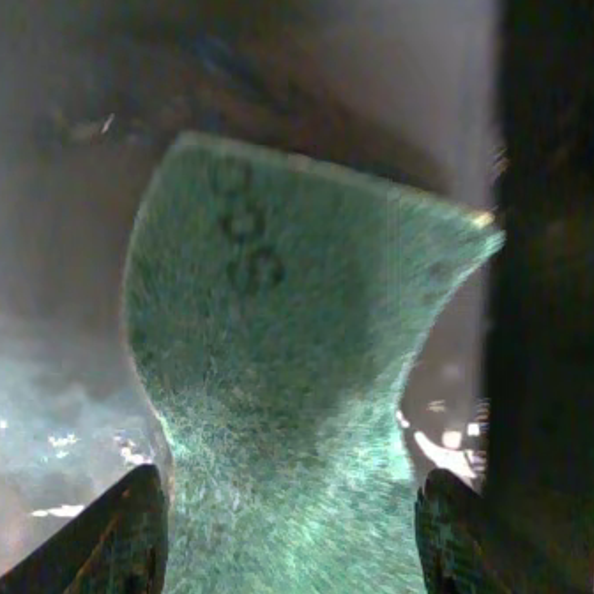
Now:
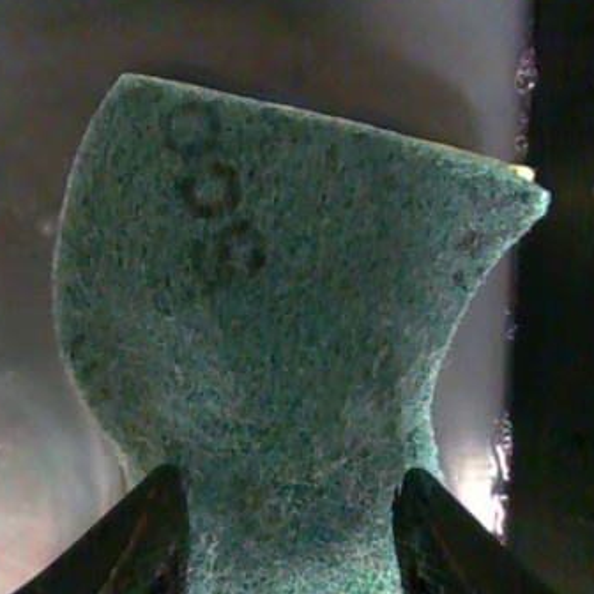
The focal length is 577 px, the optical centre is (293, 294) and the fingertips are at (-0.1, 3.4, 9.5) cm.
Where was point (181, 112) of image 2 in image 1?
[224, 165]
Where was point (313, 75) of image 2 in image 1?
[327, 140]
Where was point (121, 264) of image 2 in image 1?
[174, 277]
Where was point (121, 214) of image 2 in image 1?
[176, 240]
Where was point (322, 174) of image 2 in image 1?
[329, 213]
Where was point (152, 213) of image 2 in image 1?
[200, 239]
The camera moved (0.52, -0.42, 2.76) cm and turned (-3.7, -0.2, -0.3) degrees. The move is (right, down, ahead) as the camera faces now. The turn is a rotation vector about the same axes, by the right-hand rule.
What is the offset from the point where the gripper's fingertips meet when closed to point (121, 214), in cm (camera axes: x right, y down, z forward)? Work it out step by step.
Same point in image 1: (176, 240)
Lens distortion: small
With the camera's turn undone = (176, 240) rotated by (3.7, 0.2, 0.3) degrees = (178, 202)
Parallax in x = 178 − 121 = 57 px
Pixels from centre = 178 − 293 = -115 px
Depth = (focal length × move right − pixels from centre × move ahead) ÷ parallax = (577 × 0.52 − (-115) × 2.76) ÷ 57 = (300.04 − (-317.4)) ÷ 57 = 617.44 ÷ 57 = 10.8 cm
Right of the camera = (x − centre x) × depth ÷ focal length = (121 − 293) × 10.8 ÷ 577 = -3.2 cm
Down from the camera = (y − centre y) × depth ÷ focal length = (214 − 294) × 10.8 ÷ 577 = -1.5 cm
From the fingertips = (right, down, depth) − fingertips = (-3.2, -1.5, 10.8) − (-0.1, 3.4, 9.5) = (-3.1, -4.9, 1.3) cm
Would closing now pinch that exact spot? no
